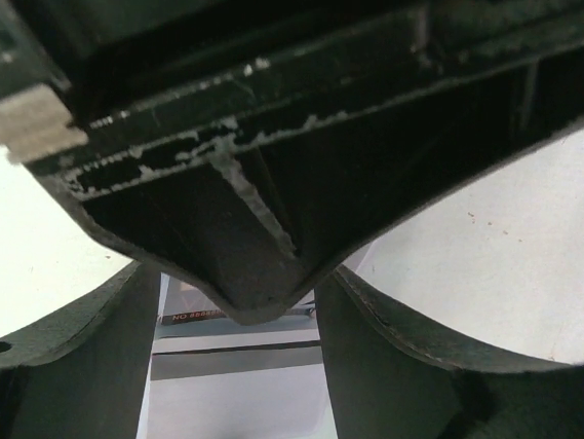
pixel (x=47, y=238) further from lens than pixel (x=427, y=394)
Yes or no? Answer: Yes
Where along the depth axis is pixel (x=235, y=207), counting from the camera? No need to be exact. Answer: 8 cm
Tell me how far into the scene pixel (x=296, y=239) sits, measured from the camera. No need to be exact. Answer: 9 cm
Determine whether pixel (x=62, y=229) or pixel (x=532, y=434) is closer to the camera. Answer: Pixel (x=532, y=434)
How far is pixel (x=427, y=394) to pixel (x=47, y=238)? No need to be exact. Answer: 14 cm
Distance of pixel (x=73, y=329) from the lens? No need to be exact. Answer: 8 cm
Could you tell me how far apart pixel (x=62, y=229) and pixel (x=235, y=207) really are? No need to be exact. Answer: 11 cm
